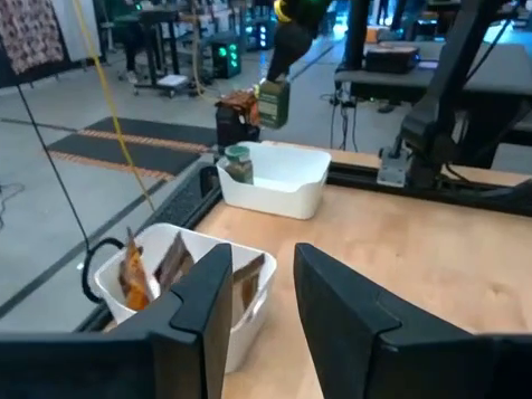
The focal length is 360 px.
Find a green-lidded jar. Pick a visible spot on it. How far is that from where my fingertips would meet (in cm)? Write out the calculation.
Where the fingertips would meet: at (261, 265), depth ≈ 11.0 cm
Green-lidded jar: at (240, 170), depth ≈ 66.7 cm
Ahead = object depth - fingertip depth = 66.7 - 11.0 = 55.7 cm
Right of the fingertips ≈ 1.5 cm
Down from the fingertips ≈ -7.7 cm
Straight-line distance = √(ahead² + right² + down²) = √(55.7² + 1.5² + (-7.7)²) = 56.2 cm
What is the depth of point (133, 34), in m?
4.902
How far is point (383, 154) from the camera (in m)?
0.822
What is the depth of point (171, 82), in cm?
478.3
